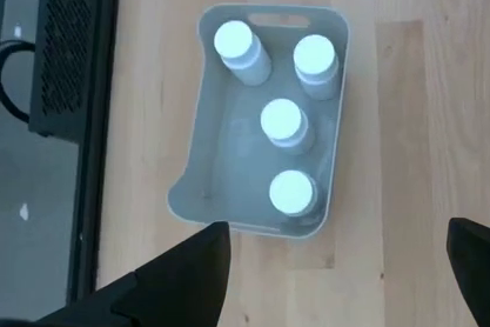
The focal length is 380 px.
How far does the hand have to reach forward to get level with the light grey-blue basket at (230, 173)?
Options: 17 cm | 74 cm | 45 cm | 27 cm
Answer:
27 cm
